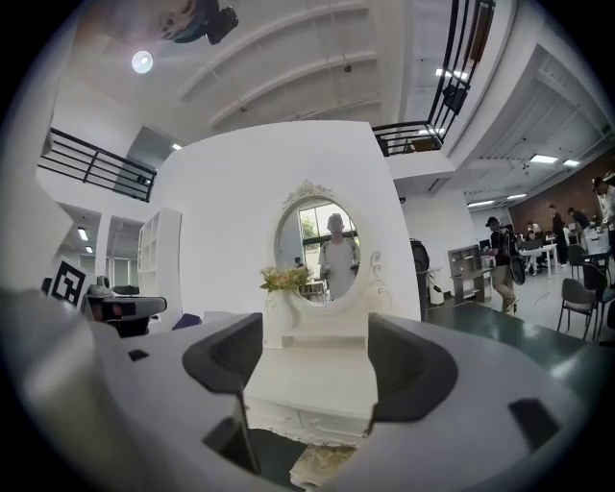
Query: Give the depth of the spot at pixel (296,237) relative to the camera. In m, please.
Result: Maybe 0.839m.
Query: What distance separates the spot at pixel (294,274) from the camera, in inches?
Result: I'd say 26.6in.
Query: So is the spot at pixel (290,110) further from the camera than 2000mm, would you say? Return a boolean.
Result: True
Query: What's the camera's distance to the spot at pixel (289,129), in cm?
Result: Around 94.1cm.
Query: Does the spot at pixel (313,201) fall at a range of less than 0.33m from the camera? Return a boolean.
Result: False
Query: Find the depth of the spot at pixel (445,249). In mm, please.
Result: It's roughly 2716mm from the lens.
